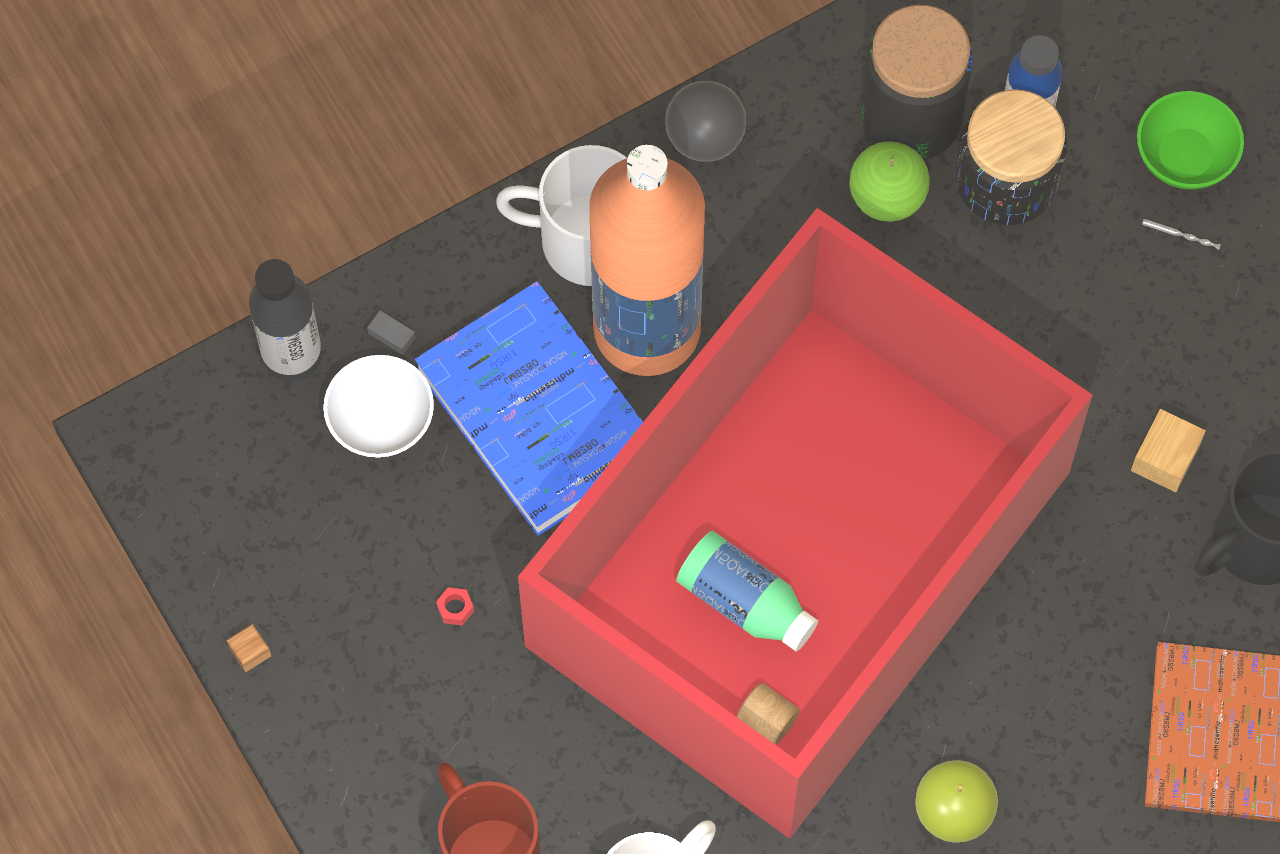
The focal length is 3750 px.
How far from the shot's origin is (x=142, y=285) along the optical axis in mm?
3905

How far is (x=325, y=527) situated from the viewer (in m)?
2.999

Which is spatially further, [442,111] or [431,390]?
[442,111]

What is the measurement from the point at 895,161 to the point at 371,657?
1.922 feet

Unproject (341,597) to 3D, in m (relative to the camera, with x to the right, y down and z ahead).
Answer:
(-0.237, 0.136, 2.978)

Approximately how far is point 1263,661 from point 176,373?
2.962ft

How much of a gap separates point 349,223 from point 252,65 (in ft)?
0.704

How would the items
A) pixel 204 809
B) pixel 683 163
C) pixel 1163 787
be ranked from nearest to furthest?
pixel 1163 787
pixel 683 163
pixel 204 809

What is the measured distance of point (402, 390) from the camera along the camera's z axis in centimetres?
303.6

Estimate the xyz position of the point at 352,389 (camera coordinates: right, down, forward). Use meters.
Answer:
(-0.233, -0.030, 3.033)

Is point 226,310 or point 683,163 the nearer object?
point 683,163

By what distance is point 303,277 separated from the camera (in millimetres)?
3908

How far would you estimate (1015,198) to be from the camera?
119.66 inches

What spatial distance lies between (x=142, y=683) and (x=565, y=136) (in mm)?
736

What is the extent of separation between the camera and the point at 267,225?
393.0 cm

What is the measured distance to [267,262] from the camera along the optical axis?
9.552 feet

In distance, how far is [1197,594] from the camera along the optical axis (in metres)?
2.977
